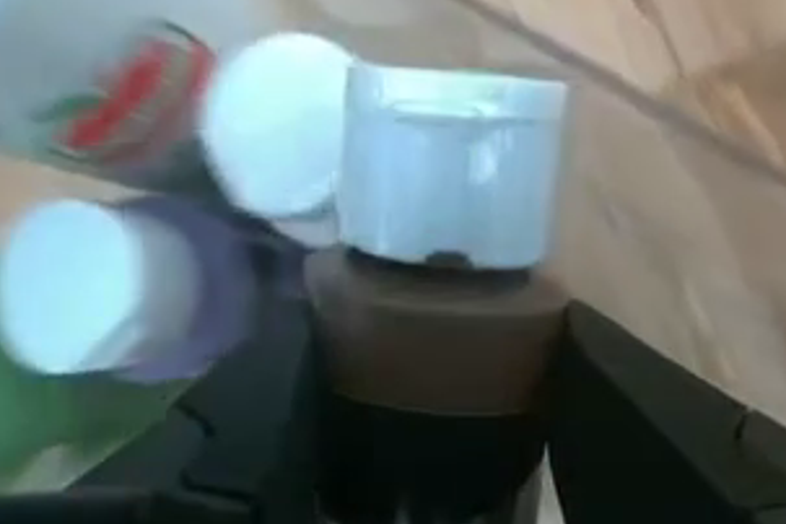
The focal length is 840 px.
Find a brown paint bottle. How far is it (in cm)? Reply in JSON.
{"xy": [439, 309], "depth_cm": 8.8}
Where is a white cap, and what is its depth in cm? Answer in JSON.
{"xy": [452, 131], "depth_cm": 9.1}
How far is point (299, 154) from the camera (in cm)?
12.1
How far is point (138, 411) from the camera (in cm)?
17.5
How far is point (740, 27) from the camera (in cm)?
20.6
